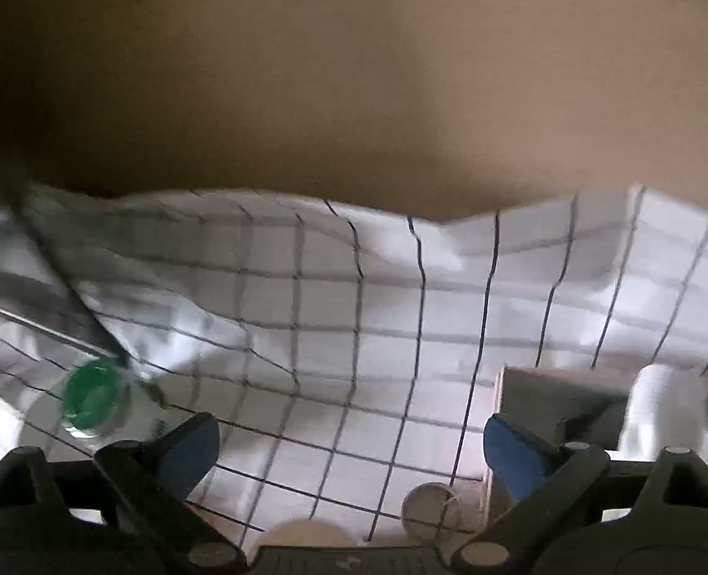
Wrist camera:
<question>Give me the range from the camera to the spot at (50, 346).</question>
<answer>18 in from the camera.</answer>
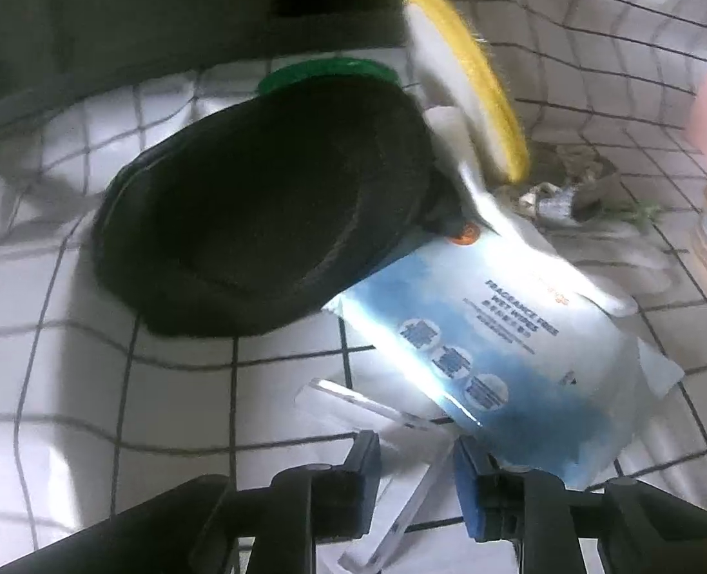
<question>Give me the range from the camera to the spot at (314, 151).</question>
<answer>6 in from the camera.</answer>
